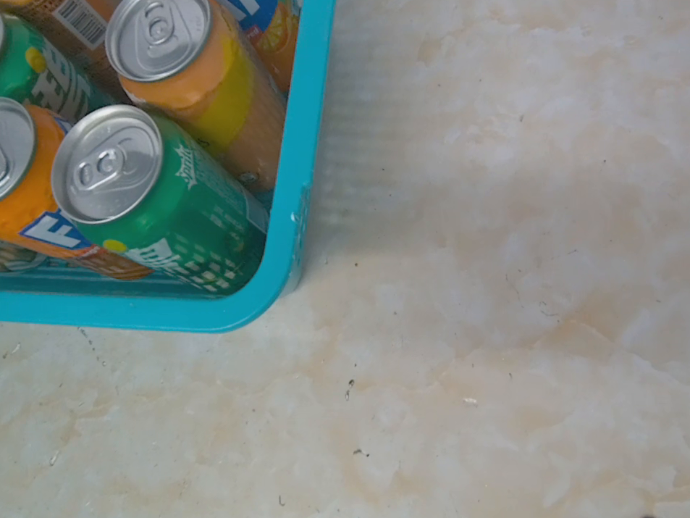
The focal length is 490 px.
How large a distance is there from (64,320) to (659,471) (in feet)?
0.975

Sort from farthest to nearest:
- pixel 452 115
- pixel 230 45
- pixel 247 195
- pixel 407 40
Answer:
pixel 407 40 → pixel 452 115 → pixel 247 195 → pixel 230 45

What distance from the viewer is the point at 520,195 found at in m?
0.289

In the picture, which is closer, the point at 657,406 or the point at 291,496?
the point at 657,406

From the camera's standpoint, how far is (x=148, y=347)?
1.106 ft

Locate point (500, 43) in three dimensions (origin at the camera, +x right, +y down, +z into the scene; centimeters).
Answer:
(10.7, -13.6, 31.7)

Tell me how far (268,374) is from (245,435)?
0.115 ft

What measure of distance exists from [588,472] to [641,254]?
0.117 meters

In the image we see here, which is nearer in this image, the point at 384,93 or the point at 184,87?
the point at 184,87

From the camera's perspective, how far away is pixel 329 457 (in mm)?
287

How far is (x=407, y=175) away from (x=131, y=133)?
15.9 centimetres

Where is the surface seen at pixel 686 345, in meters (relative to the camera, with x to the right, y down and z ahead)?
(0.187, 0.044, 0.245)

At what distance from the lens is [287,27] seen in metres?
0.303

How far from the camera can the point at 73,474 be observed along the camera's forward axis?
0.331 metres

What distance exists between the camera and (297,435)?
0.295m

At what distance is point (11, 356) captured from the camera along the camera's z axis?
0.365 m

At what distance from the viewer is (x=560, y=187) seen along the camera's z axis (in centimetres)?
28.3

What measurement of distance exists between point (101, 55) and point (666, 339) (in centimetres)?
37.9

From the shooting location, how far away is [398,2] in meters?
0.347

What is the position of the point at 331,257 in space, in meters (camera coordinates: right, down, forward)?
(-0.006, -0.001, 0.315)

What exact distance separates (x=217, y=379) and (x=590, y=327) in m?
0.227

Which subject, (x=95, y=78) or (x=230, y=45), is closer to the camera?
(x=230, y=45)

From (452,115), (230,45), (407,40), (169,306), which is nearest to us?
(169,306)
